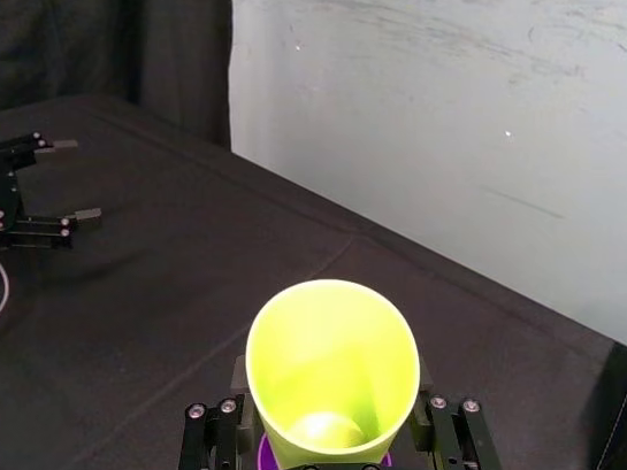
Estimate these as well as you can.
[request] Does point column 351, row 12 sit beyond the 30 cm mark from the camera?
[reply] Yes
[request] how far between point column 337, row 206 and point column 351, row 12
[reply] About 36.9 cm
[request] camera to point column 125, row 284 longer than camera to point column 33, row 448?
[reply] Yes
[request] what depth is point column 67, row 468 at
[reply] About 27.3 cm
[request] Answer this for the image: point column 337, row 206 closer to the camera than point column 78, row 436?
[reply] No
